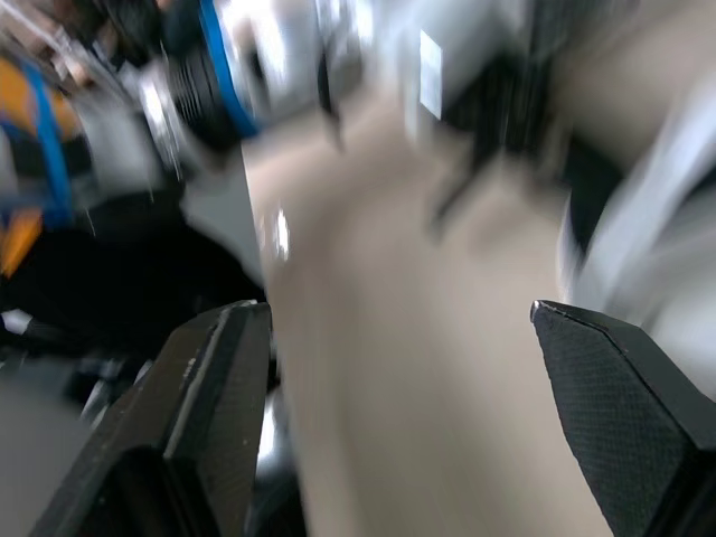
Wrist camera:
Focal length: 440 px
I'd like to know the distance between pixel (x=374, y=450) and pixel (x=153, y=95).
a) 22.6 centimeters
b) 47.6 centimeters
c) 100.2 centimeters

a) 22.6 centimeters

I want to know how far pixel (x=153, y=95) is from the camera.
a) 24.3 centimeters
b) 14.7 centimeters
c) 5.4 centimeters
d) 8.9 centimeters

a) 24.3 centimeters

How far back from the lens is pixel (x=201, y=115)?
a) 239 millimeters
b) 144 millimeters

a) 239 millimeters

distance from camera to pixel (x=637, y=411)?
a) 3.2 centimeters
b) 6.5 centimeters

b) 6.5 centimeters

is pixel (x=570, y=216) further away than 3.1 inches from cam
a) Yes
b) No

a) Yes

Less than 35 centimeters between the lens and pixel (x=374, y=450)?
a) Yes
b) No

a) Yes

